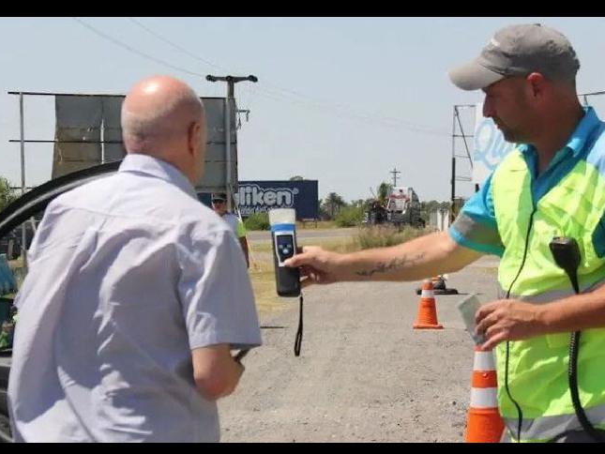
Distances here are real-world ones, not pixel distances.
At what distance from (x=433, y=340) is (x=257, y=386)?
4066 millimetres

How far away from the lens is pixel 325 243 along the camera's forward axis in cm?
4721

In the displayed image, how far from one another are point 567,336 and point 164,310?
114 centimetres

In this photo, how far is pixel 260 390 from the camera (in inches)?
365

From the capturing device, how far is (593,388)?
295 cm

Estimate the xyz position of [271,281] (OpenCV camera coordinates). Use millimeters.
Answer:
(-750, 1330, 25511)

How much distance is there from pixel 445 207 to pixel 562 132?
45.6m

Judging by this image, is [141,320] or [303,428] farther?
[303,428]

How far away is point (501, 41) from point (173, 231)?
3.82ft

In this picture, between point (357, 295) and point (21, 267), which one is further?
point (357, 295)

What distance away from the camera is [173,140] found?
2.93 meters

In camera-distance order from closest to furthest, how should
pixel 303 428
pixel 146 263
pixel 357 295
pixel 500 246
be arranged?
1. pixel 146 263
2. pixel 500 246
3. pixel 303 428
4. pixel 357 295

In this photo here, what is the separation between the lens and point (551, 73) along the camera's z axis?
3101 millimetres

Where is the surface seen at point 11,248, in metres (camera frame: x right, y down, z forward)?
(-1.20, 0.09, 4.36)

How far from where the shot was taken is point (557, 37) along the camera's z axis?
310 centimetres

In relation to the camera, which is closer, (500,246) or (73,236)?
(73,236)

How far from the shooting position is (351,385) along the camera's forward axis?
944cm

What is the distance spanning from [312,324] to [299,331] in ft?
37.6

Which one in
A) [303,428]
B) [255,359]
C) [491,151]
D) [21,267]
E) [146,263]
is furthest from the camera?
[491,151]

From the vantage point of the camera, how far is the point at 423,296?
47.4ft

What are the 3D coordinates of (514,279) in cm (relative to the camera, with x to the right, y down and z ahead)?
(63, 16, 314)

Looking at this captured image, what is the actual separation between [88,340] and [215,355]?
343 mm

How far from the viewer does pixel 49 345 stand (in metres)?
2.84
